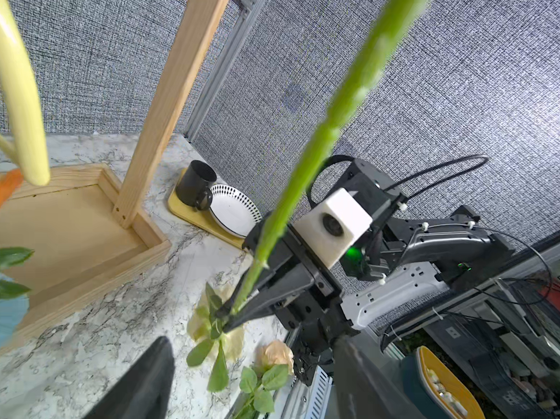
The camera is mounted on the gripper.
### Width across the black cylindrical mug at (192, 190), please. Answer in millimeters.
82 mm

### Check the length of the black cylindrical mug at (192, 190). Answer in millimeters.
118 mm

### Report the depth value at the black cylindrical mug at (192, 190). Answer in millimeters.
633 mm

